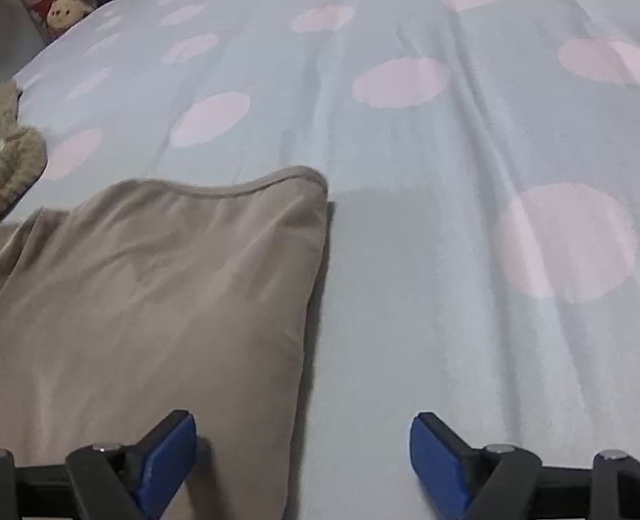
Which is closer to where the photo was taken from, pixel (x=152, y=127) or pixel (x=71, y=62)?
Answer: Pixel (x=152, y=127)
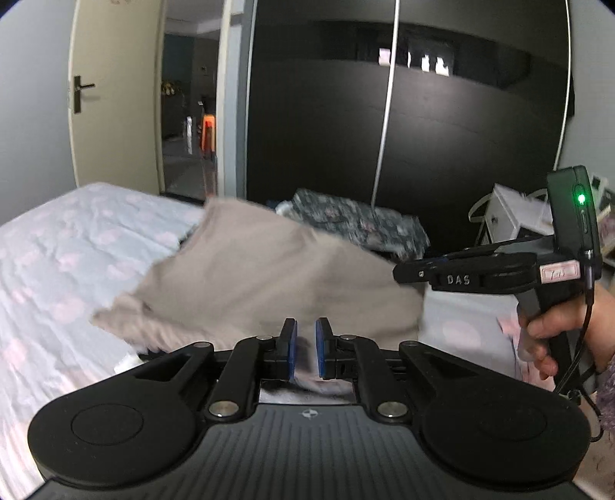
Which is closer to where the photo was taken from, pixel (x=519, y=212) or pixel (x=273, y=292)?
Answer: Pixel (x=273, y=292)
